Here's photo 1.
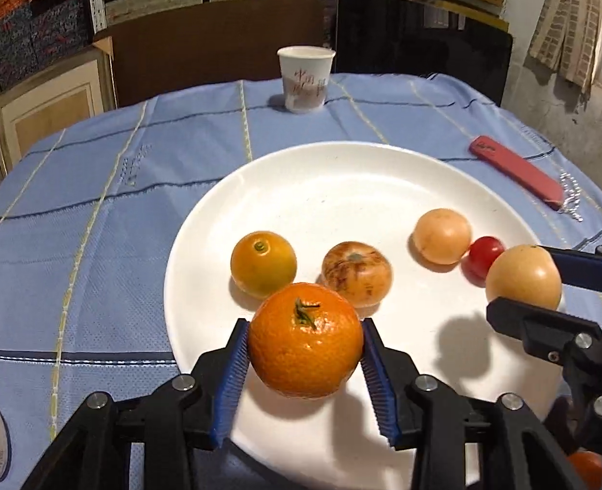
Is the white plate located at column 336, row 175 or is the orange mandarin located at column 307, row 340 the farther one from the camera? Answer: The white plate
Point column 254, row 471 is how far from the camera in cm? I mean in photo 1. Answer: 11.4 centimeters
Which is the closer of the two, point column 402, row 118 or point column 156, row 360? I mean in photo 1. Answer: Point column 156, row 360
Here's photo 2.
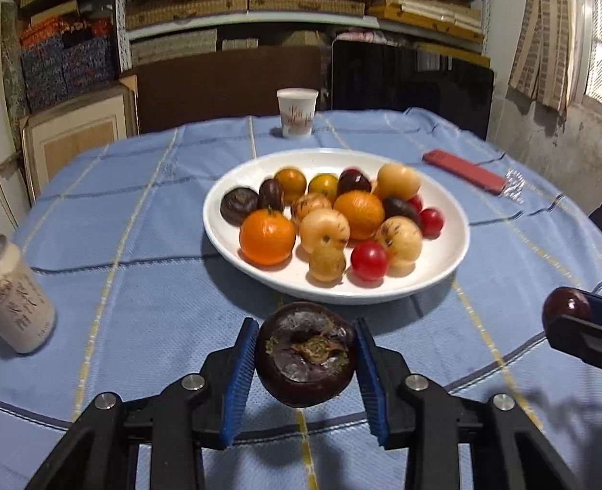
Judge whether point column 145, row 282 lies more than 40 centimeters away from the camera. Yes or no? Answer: No
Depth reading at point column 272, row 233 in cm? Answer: 22.7 centimeters
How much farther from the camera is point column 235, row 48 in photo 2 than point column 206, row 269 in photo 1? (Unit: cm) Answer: 92.5 centimeters
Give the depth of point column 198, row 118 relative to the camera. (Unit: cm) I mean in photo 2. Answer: 116.0 centimeters
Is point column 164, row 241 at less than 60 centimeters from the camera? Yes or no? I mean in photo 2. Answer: Yes
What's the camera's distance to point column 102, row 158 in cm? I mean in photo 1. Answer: 29.8 centimeters
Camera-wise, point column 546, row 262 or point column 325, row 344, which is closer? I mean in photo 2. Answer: Point column 325, row 344
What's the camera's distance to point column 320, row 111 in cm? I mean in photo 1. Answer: 37.3 centimeters
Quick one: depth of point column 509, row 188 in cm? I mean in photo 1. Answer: 28.5 centimeters
